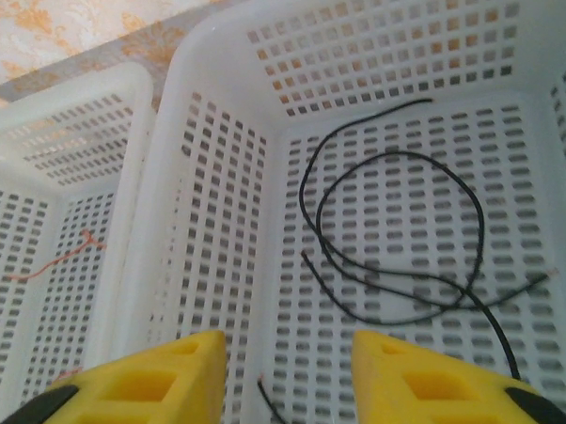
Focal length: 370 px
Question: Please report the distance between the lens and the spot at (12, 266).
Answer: About 37.5 centimetres.

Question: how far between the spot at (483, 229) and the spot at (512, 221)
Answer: Estimated: 2.1 centimetres.

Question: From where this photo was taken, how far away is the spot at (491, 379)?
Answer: I'd say 6.6 centimetres.

